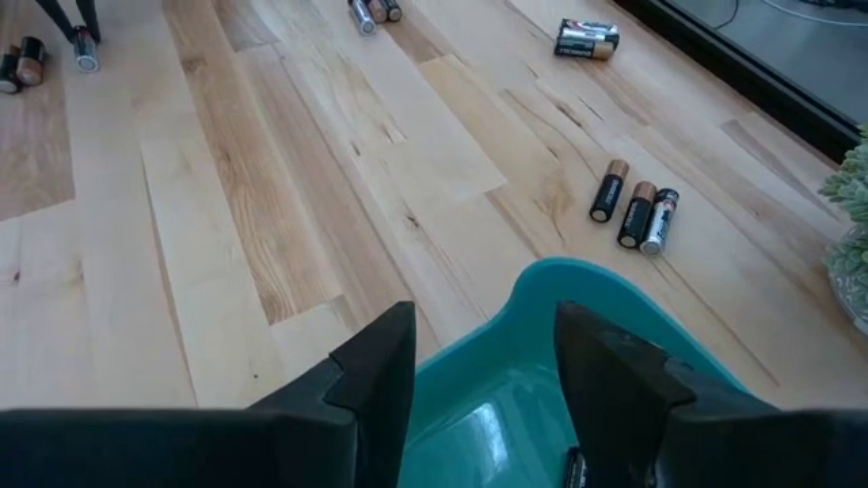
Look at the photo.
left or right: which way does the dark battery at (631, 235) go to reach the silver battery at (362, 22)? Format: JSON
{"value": "left"}

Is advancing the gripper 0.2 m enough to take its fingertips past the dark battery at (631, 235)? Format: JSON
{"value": true}

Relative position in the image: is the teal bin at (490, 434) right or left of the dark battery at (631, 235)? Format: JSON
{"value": "left"}

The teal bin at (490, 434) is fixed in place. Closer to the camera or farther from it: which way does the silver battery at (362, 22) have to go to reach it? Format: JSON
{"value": "closer"}

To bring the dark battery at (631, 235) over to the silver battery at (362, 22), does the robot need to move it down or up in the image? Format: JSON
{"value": "up"}

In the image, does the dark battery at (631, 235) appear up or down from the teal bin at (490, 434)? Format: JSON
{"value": "up"}

